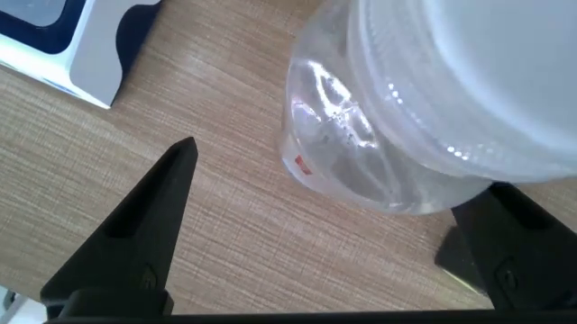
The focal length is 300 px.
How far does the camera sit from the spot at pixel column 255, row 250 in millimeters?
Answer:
214 millimetres
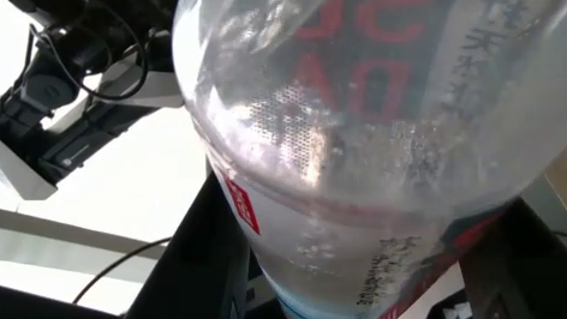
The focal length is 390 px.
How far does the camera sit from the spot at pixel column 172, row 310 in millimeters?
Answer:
74 millimetres
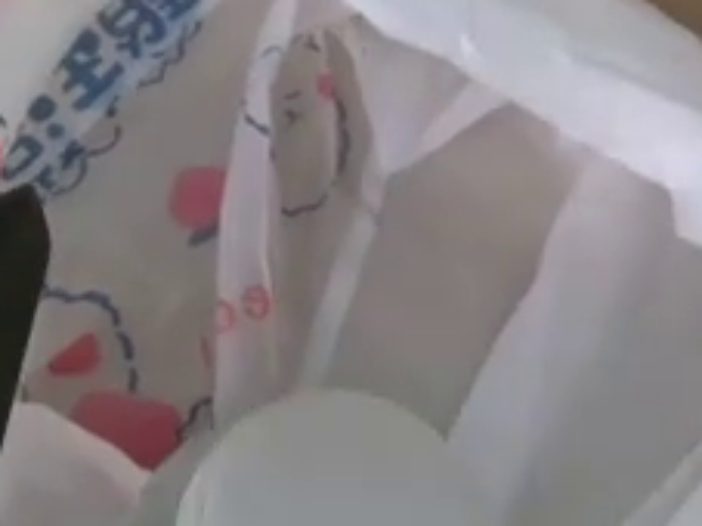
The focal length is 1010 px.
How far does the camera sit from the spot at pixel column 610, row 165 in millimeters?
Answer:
382 millimetres
